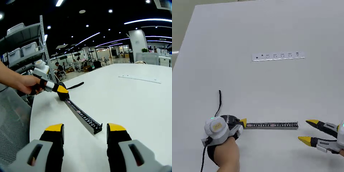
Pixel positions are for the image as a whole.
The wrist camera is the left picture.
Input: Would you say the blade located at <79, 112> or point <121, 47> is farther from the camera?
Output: point <121, 47>
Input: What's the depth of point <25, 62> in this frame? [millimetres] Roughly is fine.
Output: 992mm
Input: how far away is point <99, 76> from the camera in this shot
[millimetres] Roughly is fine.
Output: 595mm
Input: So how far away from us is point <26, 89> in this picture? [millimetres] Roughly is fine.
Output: 266mm
